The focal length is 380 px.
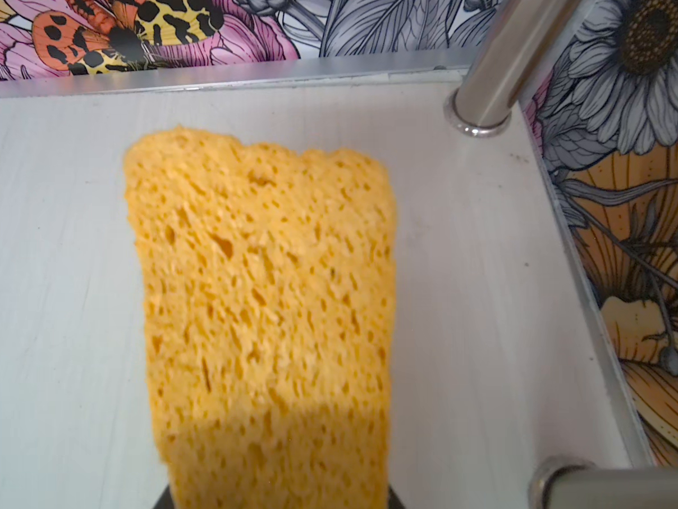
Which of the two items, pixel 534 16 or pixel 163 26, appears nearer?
pixel 534 16

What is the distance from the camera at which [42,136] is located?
0.173 m

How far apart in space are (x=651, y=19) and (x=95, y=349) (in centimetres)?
33.3

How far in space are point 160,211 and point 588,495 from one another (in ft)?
0.451

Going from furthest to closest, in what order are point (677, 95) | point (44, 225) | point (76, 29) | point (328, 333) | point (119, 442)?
point (76, 29) > point (677, 95) > point (44, 225) > point (119, 442) > point (328, 333)

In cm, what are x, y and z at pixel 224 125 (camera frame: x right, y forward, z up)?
(-5.9, 18.6, 6.0)

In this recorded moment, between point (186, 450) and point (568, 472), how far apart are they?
0.420 ft

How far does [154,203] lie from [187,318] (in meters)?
0.022

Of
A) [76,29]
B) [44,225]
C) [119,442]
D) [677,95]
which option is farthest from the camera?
[76,29]

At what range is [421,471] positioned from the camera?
0.132 m

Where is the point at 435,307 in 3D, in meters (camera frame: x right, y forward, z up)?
(0.037, 0.158, -0.020)

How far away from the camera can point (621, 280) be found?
27.5 centimetres

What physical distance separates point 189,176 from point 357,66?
29.9 centimetres

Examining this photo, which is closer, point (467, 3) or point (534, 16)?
point (534, 16)

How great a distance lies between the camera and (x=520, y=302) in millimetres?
163

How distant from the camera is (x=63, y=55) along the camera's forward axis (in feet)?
0.936

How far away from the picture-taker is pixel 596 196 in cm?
29.3

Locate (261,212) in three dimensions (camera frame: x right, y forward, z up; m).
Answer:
(-0.015, 0.071, 0.007)

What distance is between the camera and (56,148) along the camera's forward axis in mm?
171

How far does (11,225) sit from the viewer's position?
0.497ft

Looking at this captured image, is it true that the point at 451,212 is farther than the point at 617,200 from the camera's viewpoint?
No

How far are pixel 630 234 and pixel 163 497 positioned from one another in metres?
0.296

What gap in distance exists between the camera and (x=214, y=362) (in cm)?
6.4
